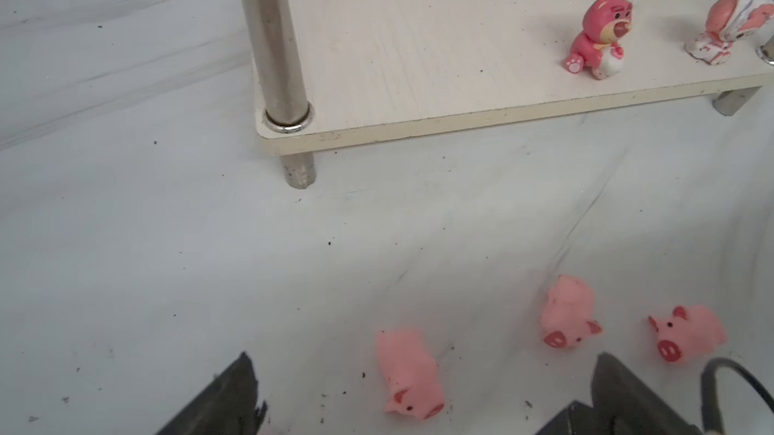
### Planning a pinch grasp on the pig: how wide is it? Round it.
3 centimetres

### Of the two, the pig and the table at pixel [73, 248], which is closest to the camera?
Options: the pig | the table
the pig

